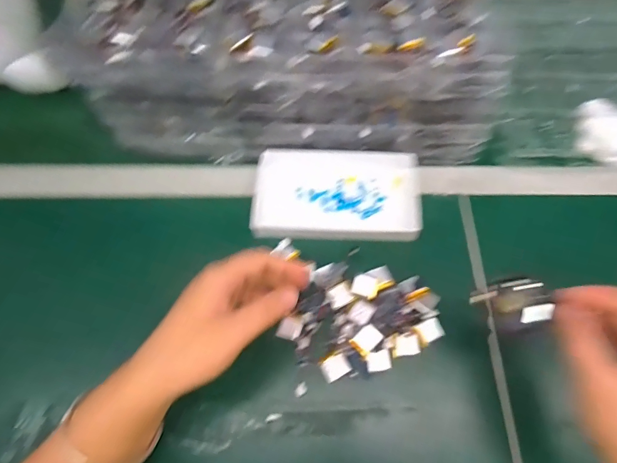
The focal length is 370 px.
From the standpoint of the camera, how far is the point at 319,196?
43.7cm

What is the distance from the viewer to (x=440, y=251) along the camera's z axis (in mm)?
659

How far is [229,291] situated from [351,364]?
140 mm

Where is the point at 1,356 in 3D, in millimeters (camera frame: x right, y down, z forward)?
(-356, 145, 486)

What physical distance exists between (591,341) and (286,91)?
33.7cm

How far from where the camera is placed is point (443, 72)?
1.157ft

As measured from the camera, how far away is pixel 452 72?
0.351 metres

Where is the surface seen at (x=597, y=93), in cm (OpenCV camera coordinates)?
(39.6, -18.9, 46.8)

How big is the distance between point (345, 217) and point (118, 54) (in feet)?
0.903

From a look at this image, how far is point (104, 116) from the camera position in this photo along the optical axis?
1.409ft

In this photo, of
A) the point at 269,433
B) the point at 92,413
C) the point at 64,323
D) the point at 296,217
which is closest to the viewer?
the point at 92,413

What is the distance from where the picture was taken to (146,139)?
46.3 centimetres

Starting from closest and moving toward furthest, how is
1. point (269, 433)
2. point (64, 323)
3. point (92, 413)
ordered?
point (92, 413) < point (269, 433) < point (64, 323)

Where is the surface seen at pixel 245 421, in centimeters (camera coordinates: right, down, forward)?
(-5.2, 16.4, 34.1)

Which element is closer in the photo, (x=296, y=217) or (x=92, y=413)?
(x=92, y=413)

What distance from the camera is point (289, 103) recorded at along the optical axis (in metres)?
0.397

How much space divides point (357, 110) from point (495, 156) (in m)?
0.185

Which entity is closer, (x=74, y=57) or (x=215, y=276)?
(x=215, y=276)

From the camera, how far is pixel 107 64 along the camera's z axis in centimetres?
37.3

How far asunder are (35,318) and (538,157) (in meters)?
0.652

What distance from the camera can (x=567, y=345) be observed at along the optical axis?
0.246 m

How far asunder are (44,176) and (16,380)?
25.2cm

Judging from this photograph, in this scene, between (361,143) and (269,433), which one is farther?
(361,143)
